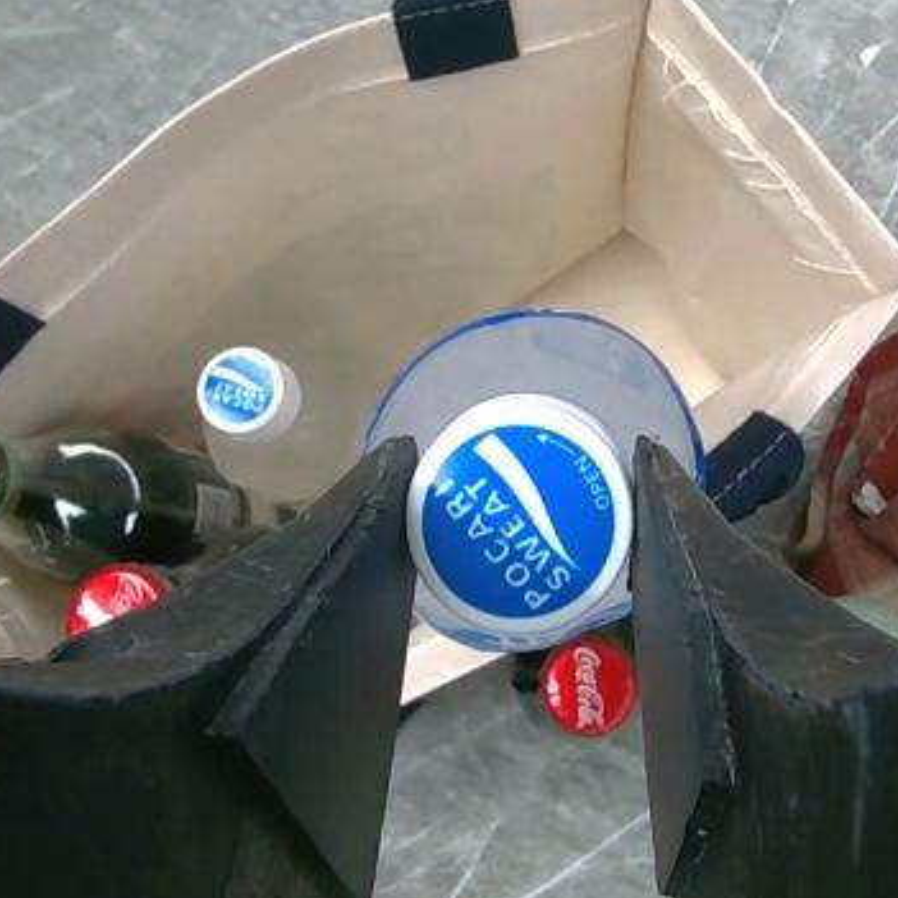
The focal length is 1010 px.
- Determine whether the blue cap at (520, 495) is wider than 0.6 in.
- yes
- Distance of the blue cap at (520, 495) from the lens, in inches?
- Close to 5.1 in.
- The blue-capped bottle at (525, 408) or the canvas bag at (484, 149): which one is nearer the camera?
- Should be the blue-capped bottle.
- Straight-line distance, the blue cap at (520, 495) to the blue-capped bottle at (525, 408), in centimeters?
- Approximately 1.2 cm.
